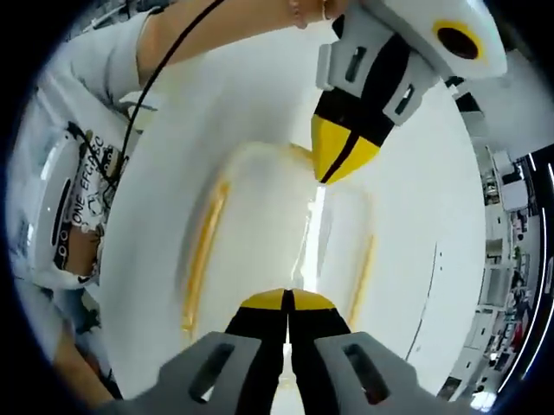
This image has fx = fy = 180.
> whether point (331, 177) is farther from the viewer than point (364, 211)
No
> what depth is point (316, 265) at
0.211 metres
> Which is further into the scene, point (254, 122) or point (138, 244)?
Point (254, 122)
